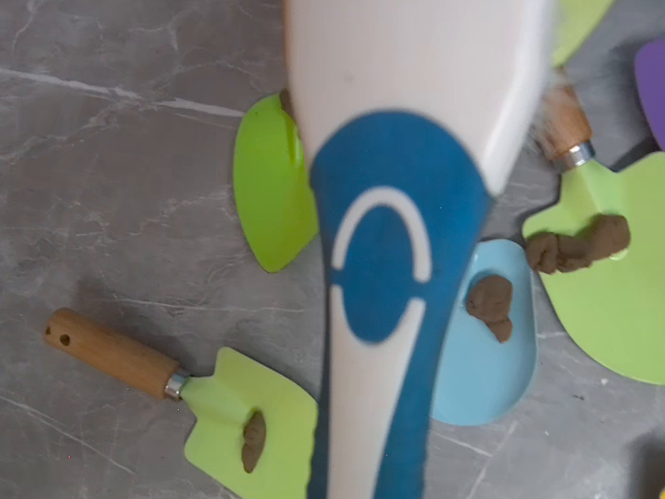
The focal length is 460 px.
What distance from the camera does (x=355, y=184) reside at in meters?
0.057

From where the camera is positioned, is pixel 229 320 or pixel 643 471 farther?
pixel 229 320

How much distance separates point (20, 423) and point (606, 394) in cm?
36.3

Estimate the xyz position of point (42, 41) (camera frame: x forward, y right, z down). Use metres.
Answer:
(0.352, -0.202, -0.134)

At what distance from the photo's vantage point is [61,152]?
334mm

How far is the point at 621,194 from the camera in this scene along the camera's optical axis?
8.56 inches

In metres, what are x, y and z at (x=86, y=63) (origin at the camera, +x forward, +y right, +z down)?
(0.337, -0.166, -0.116)

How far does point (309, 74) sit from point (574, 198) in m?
0.205

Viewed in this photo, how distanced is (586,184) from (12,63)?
0.388 m

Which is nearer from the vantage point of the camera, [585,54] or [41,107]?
[585,54]

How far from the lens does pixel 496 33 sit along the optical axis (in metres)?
0.052

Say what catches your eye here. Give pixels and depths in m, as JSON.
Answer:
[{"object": "white-and-blue brush", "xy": [382, 291], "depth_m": 0.055}]

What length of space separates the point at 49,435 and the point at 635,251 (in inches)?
14.31

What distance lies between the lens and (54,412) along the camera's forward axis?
0.310 metres

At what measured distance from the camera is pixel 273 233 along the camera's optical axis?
0.265 m

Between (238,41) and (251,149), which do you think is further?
(238,41)

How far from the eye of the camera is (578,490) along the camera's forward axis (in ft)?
0.691

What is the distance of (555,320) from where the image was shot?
0.740ft
